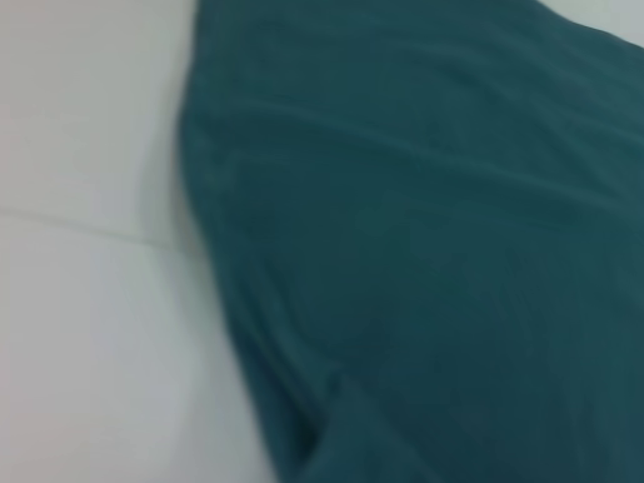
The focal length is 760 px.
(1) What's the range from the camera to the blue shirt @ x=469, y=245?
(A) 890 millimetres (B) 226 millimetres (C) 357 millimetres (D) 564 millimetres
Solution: C
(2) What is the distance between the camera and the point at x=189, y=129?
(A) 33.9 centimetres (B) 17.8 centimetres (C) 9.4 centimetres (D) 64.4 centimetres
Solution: A
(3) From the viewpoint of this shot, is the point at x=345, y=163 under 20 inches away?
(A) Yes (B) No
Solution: A
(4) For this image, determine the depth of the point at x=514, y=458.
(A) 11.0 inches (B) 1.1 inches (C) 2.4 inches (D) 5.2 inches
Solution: A
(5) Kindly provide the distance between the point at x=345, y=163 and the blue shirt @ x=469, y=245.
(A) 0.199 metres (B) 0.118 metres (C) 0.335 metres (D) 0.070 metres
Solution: D
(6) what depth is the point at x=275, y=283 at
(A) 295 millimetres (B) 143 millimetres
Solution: A
